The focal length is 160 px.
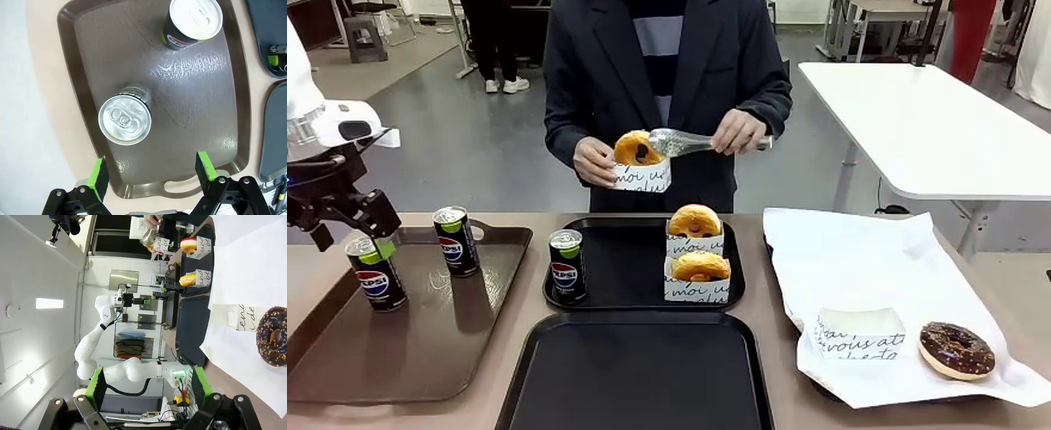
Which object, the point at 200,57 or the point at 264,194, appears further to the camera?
the point at 264,194

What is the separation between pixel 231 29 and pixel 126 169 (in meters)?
0.324

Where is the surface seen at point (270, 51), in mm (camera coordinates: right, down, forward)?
(237, -124, 229)

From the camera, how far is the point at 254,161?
31.4 cm

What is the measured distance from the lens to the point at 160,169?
0.311 metres

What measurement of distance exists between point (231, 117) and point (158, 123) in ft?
0.458

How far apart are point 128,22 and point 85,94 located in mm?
135

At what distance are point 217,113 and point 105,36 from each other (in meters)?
0.235

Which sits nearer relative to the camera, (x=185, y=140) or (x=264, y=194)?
(x=185, y=140)

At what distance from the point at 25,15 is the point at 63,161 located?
1.047 ft

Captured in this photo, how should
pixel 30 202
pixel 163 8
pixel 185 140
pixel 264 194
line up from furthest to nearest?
1. pixel 264 194
2. pixel 30 202
3. pixel 185 140
4. pixel 163 8

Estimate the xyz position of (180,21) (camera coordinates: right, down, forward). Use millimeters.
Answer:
(30, -83, 125)

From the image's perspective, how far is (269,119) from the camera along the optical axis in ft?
0.917

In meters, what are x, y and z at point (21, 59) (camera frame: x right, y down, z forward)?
(-0.247, -0.111, 0.237)

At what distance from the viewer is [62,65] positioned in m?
0.246

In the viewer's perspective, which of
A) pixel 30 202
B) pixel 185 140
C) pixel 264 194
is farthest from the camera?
pixel 264 194

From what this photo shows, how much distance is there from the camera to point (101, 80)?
0.256m

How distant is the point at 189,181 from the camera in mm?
317

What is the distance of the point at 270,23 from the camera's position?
0.216 metres

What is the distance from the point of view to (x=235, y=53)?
23.2cm

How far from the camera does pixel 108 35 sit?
0.761ft

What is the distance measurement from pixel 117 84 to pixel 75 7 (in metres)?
0.154
